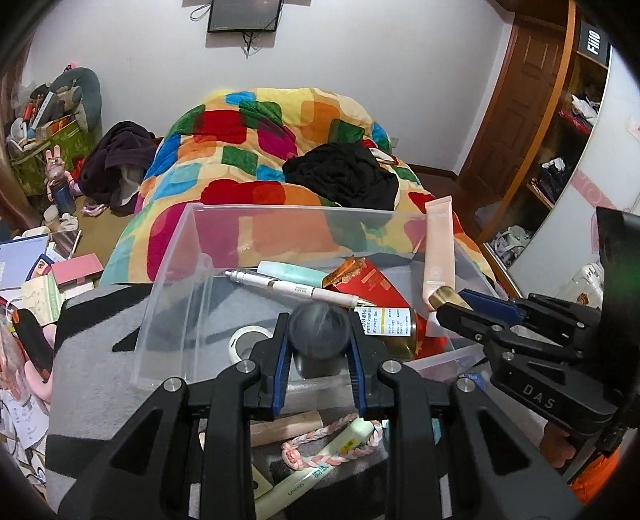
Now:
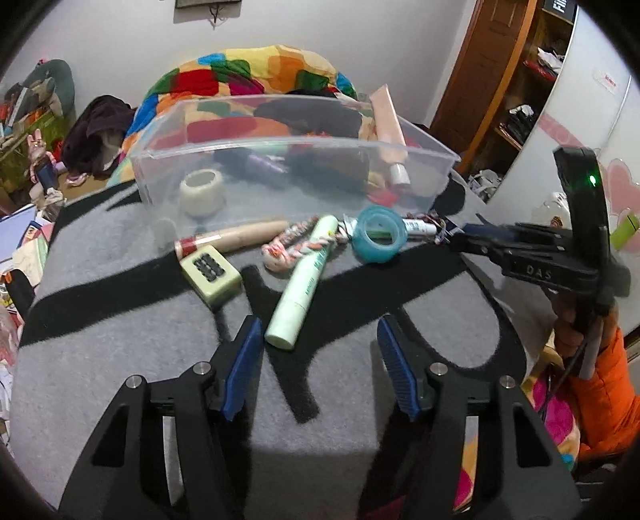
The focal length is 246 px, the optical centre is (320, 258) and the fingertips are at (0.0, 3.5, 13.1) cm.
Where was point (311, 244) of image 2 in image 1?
[329, 460]
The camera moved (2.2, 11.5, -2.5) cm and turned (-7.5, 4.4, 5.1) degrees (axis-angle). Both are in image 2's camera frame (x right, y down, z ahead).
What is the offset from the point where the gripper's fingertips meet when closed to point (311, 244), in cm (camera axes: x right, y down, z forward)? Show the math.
In image 1: (329, 460)
Lens distortion: too large to triangulate
Depth by eye ≈ 15.8 cm
Right of the camera = (x − centre x) × depth / focal length = (311 − 320) × 15.8 / 246 = -0.6 cm
Down from the camera = (y − centre y) × depth / focal length = (244 − 258) × 15.8 / 246 = -0.9 cm
From the fingertips = (right, down, depth) − fingertips = (-0.6, -0.9, 15.8) − (0.0, 3.5, 13.1) = (-0.6, -4.4, 2.7) cm
Between the fingers? no
